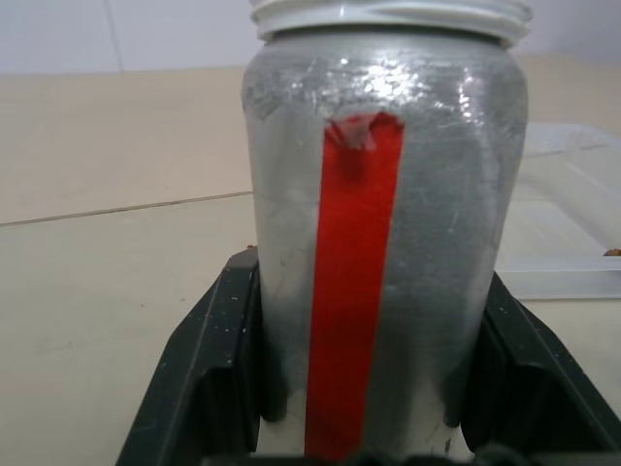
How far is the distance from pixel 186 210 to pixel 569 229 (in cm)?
21.4

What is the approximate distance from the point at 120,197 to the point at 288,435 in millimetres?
204

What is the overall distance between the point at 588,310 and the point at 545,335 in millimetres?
120

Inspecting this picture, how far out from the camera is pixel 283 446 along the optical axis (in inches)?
2.79

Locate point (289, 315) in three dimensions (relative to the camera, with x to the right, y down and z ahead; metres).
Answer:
(-0.004, 0.014, 0.062)

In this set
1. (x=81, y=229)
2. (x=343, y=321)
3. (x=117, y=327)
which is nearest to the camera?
(x=343, y=321)

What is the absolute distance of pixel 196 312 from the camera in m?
0.07

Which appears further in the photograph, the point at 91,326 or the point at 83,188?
the point at 83,188

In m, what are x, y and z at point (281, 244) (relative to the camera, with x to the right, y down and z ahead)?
(-0.005, 0.002, 0.060)

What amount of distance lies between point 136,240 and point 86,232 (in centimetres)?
2.9

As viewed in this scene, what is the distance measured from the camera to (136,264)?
0.18 m

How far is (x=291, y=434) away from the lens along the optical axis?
6.9cm

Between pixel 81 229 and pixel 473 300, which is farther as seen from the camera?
pixel 81 229

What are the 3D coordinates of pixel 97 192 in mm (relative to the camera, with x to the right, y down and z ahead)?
(-132, -24, 235)

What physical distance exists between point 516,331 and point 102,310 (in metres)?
0.15

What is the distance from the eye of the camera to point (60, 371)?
12.9cm

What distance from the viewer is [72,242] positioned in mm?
193

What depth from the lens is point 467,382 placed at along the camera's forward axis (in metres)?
0.07

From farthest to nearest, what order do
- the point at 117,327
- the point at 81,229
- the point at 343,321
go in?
the point at 81,229 > the point at 117,327 > the point at 343,321

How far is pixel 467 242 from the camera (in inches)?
2.20

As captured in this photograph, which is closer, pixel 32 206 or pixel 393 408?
pixel 393 408

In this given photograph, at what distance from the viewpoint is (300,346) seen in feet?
0.20

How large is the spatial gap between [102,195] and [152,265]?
0.281 ft
